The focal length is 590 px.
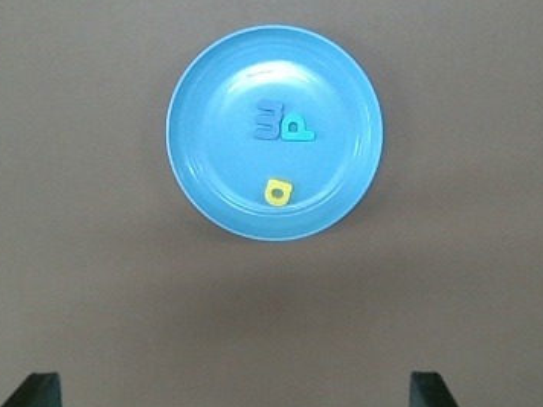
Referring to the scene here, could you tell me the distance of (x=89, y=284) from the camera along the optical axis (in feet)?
1.945

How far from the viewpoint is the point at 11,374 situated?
613 millimetres

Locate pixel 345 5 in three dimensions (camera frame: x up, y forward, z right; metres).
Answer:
(0.183, 0.534, 0.068)

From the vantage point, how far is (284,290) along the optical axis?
591 millimetres

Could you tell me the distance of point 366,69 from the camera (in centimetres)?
54.6

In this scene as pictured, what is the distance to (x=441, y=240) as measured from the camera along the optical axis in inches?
22.79

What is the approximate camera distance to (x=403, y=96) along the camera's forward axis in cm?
55.1

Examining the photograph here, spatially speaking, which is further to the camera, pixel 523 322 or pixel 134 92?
pixel 523 322

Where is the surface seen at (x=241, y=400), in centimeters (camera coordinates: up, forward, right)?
(-19.9, 61.6, -3.0)

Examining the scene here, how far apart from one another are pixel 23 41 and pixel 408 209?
39.8 centimetres

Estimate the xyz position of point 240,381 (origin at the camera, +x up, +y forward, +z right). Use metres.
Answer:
(-0.180, 0.612, -0.031)

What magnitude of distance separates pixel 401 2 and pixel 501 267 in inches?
10.81

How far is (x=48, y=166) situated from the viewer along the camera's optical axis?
22.40 inches

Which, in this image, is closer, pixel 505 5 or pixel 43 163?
pixel 505 5

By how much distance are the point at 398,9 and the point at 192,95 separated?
20.6cm

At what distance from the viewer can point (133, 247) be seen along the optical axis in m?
0.585

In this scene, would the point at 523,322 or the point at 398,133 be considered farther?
the point at 523,322

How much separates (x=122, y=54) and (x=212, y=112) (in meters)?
0.100

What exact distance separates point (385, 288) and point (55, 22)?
0.406 metres

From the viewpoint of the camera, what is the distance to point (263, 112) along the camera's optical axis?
1.803 ft

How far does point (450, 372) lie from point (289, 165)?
10.56 inches
